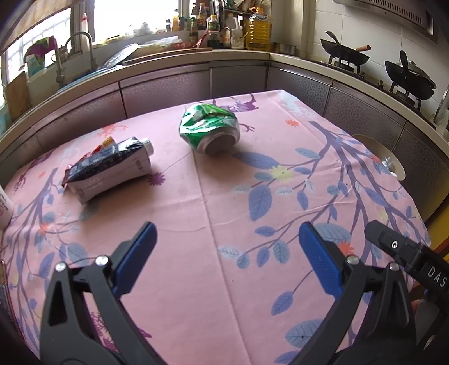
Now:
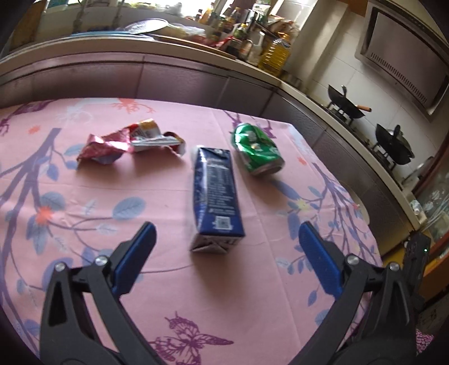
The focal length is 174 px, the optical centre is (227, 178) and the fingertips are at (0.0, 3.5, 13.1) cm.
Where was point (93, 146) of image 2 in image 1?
[67, 173]
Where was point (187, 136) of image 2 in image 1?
[156, 138]
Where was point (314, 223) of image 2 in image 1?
[299, 195]
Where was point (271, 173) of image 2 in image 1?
[231, 147]
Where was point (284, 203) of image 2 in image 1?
[248, 176]
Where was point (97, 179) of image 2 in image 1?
[74, 196]
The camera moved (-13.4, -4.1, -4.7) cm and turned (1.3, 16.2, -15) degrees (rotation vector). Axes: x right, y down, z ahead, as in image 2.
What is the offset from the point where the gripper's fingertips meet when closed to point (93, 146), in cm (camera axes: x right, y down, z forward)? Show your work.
Match in image 1: (67, 173)
Lens distortion: too large to triangulate
Depth by eye: about 16.4 cm
Right of the camera: about -16.4 cm
Down from the camera: about -3.8 cm
Offset = (right, down, depth) - fingertips = (-16.4, -3.8, 16.4) - (0.0, 3.5, 13.1) = (-16.4, -7.3, 3.3) cm
Between the fingers? no
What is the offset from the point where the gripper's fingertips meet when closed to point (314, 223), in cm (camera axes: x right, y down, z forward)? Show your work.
Match in image 1: (299, 195)
Lens distortion: too large to triangulate
Depth by eye: about 27.6 cm
Right of the camera: about 15.6 cm
Down from the camera: about 8.2 cm
Offset = (right, down, depth) - fingertips = (15.6, 8.2, 27.6) - (0.0, 3.5, 13.1) = (15.6, 4.7, 14.5) cm
Between the fingers? no
